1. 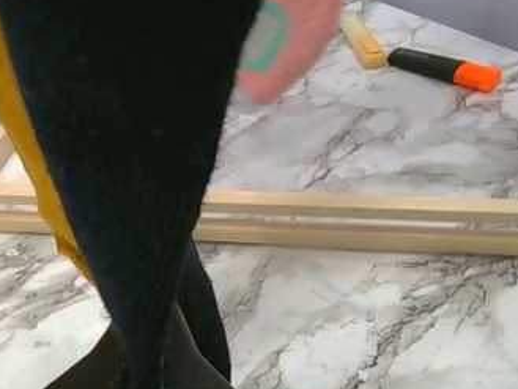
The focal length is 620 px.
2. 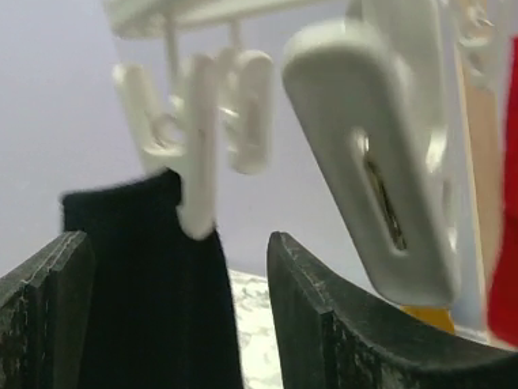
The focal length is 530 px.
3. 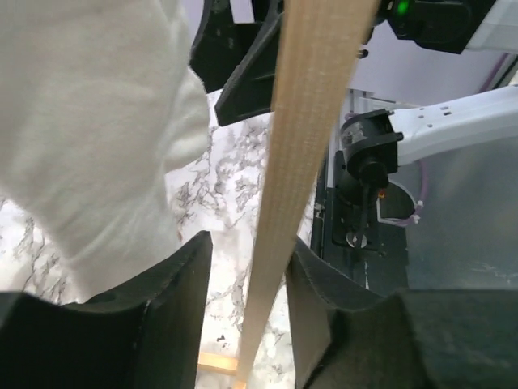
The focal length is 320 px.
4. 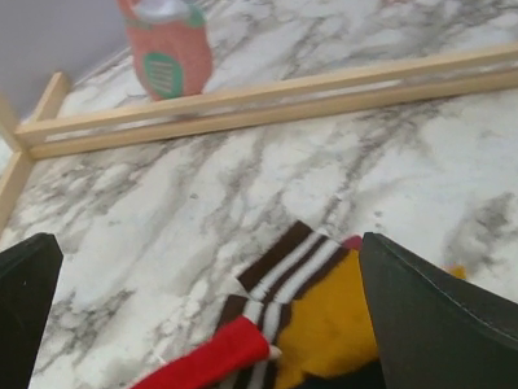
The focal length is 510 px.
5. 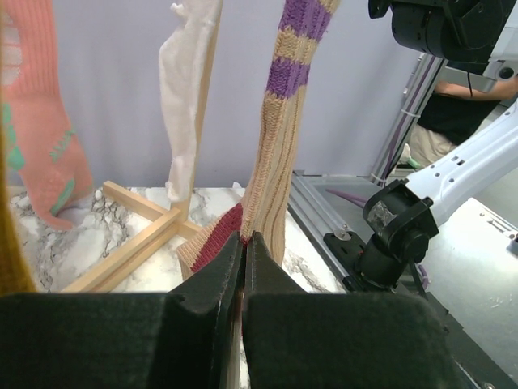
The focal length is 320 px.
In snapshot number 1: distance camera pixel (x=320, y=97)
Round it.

61 cm

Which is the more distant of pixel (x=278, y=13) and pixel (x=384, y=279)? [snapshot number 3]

pixel (x=384, y=279)

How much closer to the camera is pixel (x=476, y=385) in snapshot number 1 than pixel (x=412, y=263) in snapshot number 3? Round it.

10 cm

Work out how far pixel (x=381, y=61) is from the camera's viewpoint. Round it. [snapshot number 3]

65 cm

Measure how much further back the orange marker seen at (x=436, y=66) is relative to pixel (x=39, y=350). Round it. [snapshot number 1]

23 cm

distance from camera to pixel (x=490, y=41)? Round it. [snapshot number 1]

71 cm

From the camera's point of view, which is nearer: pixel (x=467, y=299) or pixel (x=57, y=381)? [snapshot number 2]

pixel (x=57, y=381)

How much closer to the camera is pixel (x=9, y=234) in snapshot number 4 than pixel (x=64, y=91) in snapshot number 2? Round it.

34 cm

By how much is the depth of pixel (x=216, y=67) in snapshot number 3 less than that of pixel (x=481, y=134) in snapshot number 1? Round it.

26 cm

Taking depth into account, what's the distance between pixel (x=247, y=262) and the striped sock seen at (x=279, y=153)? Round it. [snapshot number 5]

4 cm

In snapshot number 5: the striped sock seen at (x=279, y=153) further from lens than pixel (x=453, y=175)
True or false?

false

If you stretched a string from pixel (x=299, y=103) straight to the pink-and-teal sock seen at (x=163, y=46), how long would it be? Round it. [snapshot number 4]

15 cm

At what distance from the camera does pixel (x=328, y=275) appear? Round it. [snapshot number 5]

47 cm

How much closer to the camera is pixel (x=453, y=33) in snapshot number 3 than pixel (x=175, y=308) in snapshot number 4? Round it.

12 cm

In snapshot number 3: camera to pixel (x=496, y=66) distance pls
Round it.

61 cm

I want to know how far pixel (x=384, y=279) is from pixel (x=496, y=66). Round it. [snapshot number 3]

49 cm

